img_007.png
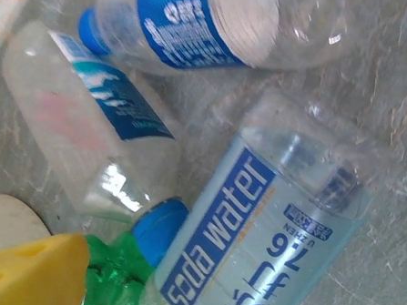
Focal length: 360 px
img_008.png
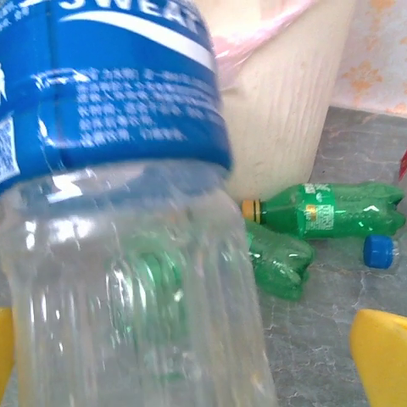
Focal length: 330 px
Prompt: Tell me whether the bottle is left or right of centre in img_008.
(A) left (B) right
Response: (B)

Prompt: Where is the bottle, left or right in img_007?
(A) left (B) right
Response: (B)

